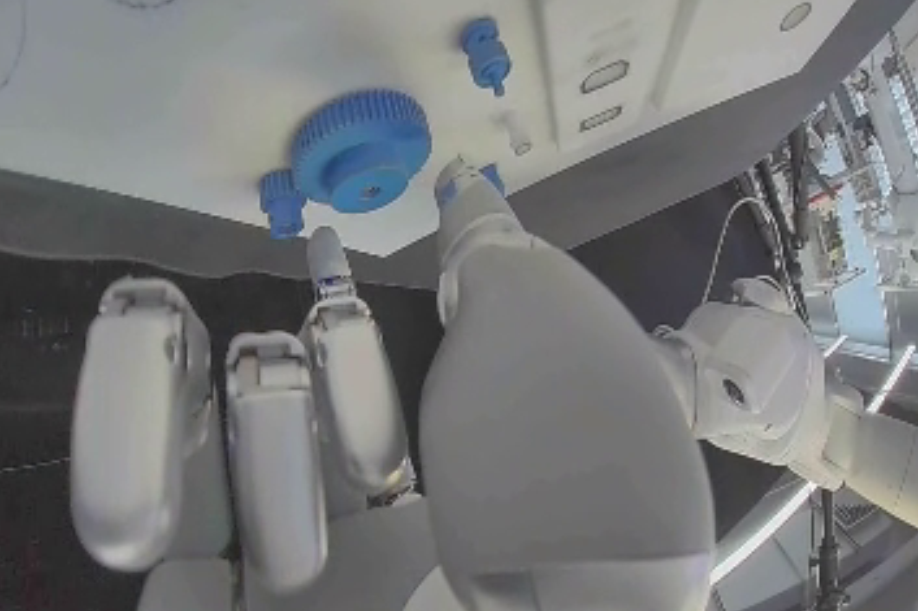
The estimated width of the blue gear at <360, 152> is 2.2 inches.
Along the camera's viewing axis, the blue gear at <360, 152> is 5.0 inches out.
